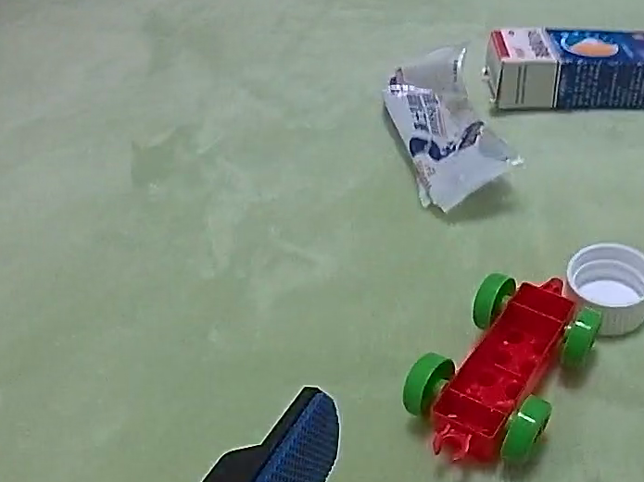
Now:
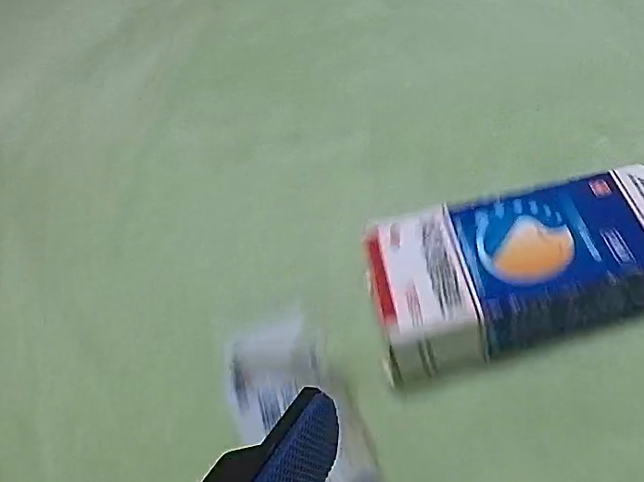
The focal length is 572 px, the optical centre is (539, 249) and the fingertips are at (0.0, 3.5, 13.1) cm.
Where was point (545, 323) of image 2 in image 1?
[595, 86]
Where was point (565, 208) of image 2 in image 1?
[616, 38]
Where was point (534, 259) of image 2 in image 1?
[593, 50]
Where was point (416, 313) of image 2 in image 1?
[521, 56]
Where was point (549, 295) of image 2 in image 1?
[600, 62]
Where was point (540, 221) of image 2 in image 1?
[600, 40]
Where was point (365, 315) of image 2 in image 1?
[486, 58]
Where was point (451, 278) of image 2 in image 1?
[544, 48]
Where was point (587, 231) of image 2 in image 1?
[628, 47]
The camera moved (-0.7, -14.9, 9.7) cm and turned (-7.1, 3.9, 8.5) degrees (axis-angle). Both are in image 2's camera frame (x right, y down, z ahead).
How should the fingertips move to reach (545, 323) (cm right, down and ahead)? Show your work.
Match in image 1: (595, 86)
Lens distortion: small
Corrected for the turn = (595, 86) rotated by (7.1, -3.9, -8.5) degrees = (527, 3)
Shift in y = 3 - 323 = -320 px
Pixels from centre = 3 - 249 = -246 px
Depth = (focal length * move down - pixels from centre * move ahead) / shift = (572 * (-14.9) - (-246) * 9.7) / (-320) = (-8522.8 - (-2386.2)) / (-320) = -6136.6 / (-320) = 19.2 cm
Right of the camera = (x - centre x) * depth / focal length = (545 - 539) * 19.2 / 572 = 0.2 cm
Down from the camera = (y - centre y) * depth / focal length = (323 - 249) * 19.2 / 572 = 2.5 cm
Offset = (right, down, depth) - fingertips = (0.2, 2.5, 19.2) - (0.0, 3.5, 13.1) = (0.2, -1.0, 6.1) cm
Is that point where the fingertips would close? no
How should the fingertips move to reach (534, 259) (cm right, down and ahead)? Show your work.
Match in image 1: (593, 50)
Lens distortion: small
Corrected for the turn = (593, 50) rotated by (7.1, -3.9, -8.5) degrees = (519, -36)
Shift in y = -36 - 259 = -295 px
Pixels from centre = -36 - 249 = -285 px
Depth = (focal length * move down - pixels from centre * move ahead) / shift = (572 * (-14.9) - (-285) * 9.7) / (-295) = (-8522.8 - (-2764.5)) / (-295) = -5758.3 / (-295) = 19.5 cm
Right of the camera = (x - centre x) * depth / focal length = (534 - 539) * 19.5 / 572 = -0.2 cm
Down from the camera = (y - centre y) * depth / focal length = (259 - 249) * 19.5 / 572 = 0.3 cm
Offset = (right, down, depth) - fingertips = (-0.2, 0.3, 19.5) - (0.0, 3.5, 13.1) = (-0.2, -3.2, 6.4) cm
Is that point where the fingertips would close? no
